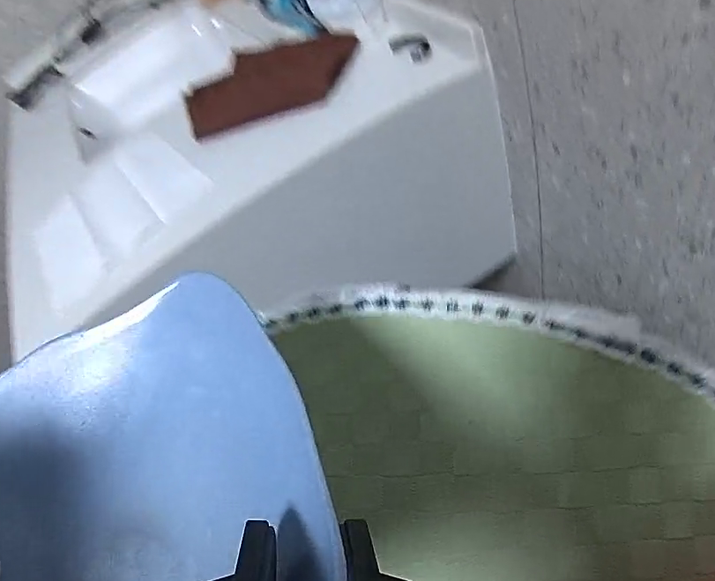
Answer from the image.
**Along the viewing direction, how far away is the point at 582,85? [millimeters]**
427 mm

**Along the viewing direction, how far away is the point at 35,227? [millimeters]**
633 mm

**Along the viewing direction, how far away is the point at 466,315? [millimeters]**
269 mm

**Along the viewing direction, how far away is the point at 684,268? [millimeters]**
431 mm

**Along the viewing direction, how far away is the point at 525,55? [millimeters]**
471 mm

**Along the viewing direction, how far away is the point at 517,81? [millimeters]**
512 mm

